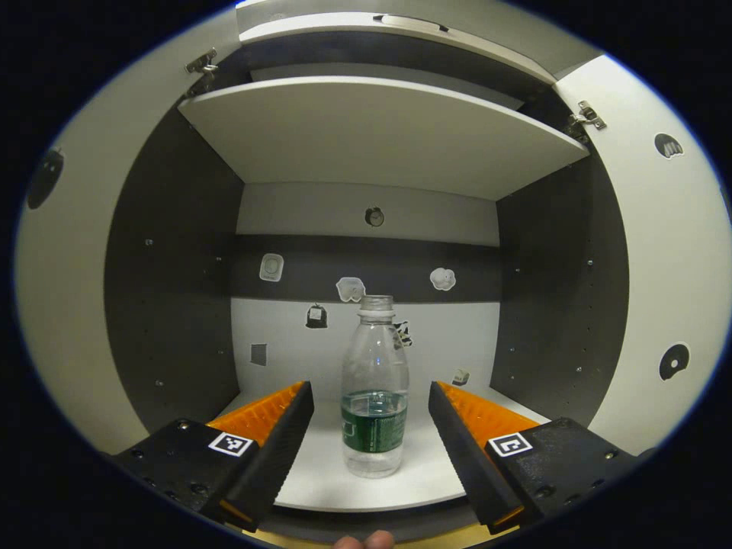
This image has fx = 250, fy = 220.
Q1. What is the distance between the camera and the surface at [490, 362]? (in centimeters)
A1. 40 cm

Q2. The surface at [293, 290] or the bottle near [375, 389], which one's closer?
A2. the bottle near [375, 389]

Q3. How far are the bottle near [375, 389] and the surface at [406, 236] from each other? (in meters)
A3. 0.29 m

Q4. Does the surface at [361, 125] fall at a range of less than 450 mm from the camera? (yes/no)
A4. yes

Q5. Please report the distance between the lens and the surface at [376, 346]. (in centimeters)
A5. 19 cm

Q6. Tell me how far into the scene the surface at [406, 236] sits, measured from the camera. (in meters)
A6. 0.40 m

